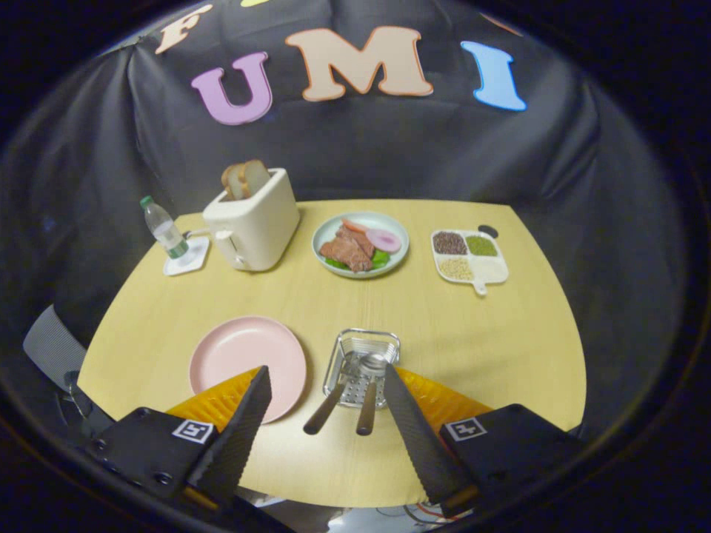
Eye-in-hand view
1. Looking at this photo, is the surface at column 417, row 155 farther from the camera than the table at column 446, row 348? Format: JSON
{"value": true}
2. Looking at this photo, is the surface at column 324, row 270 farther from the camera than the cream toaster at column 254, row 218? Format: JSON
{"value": true}
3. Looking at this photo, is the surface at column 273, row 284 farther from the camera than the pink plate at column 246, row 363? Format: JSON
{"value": true}
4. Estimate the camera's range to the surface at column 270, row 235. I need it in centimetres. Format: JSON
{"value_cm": 45}
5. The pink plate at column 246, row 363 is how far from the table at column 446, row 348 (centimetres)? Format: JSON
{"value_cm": 32}
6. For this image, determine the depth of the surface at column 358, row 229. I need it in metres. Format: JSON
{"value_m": 0.51}
